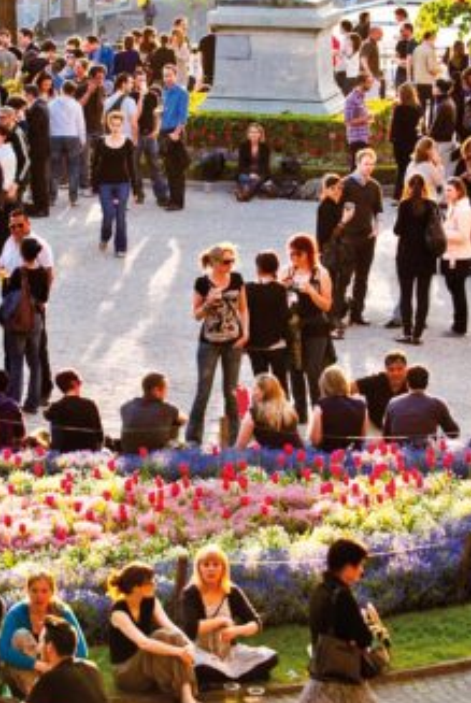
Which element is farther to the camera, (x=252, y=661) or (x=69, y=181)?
(x=69, y=181)

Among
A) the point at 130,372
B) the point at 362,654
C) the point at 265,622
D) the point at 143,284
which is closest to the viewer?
the point at 362,654

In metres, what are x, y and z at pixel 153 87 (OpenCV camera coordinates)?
(-0.99, -3.22, 34.36)

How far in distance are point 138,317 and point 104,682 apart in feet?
35.9

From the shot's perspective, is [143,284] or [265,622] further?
[143,284]

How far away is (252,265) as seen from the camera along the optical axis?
28163 mm

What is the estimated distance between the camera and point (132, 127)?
29688mm

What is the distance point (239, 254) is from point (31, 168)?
3.53m

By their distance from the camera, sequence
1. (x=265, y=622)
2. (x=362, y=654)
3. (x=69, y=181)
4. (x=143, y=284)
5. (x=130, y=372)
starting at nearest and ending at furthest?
1. (x=362, y=654)
2. (x=265, y=622)
3. (x=130, y=372)
4. (x=143, y=284)
5. (x=69, y=181)

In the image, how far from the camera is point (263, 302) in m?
20.7

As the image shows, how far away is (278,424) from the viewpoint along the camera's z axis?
18849 millimetres

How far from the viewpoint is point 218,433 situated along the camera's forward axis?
811 inches

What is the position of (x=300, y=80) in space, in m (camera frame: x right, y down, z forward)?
(0.86, -3.59, 37.43)

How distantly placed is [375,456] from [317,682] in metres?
5.63

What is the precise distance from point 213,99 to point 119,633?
76.2ft

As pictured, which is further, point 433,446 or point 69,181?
point 69,181

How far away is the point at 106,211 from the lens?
2855 centimetres

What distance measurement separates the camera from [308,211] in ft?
109

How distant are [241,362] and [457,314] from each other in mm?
3967

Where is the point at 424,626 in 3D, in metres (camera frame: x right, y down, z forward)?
(1.07, 1.56, 16.15)

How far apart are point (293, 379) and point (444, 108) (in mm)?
13565

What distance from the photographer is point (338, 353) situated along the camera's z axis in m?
24.0

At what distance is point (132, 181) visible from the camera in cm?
3082
